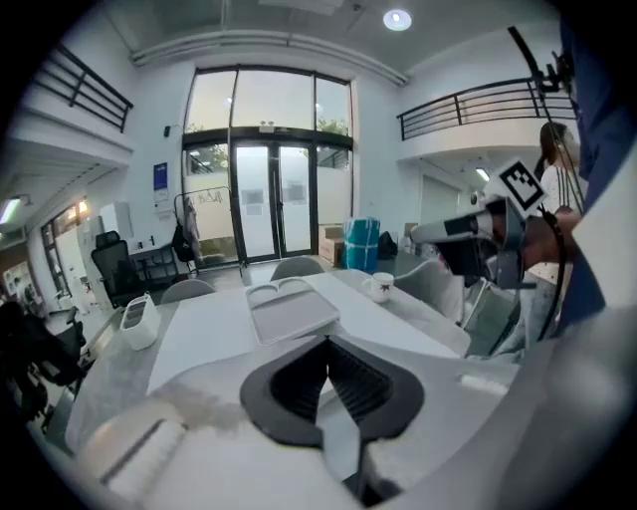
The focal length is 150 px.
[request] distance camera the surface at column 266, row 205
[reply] The camera's distance to the surface at column 266, row 205 comes out to 8.7 feet.
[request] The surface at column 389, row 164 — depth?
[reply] From where the picture was taken, the surface at column 389, row 164 is about 9.8 feet away.
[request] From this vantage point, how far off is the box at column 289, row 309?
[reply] From where the picture was taken, the box at column 289, row 309 is about 1.2 feet away.
